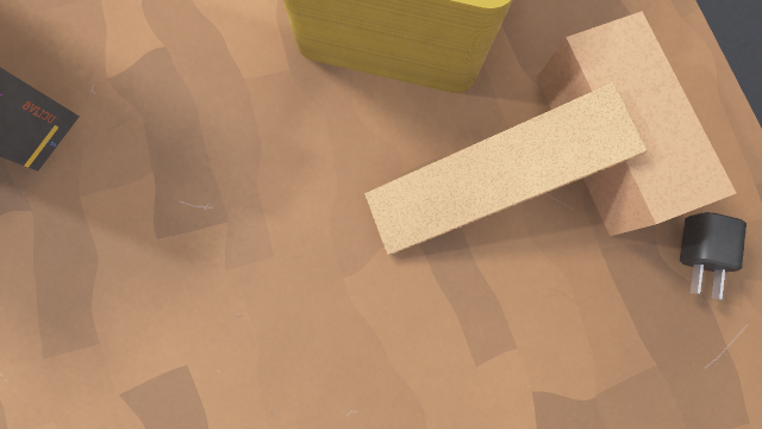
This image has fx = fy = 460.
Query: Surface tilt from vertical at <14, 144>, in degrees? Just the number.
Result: 0
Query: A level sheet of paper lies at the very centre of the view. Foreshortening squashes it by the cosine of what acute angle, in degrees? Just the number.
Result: 10
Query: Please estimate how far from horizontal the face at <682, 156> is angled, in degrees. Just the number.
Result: 0
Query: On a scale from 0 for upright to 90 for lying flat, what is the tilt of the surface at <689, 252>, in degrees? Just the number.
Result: 1
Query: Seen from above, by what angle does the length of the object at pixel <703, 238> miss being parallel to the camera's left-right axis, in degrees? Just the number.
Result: 76
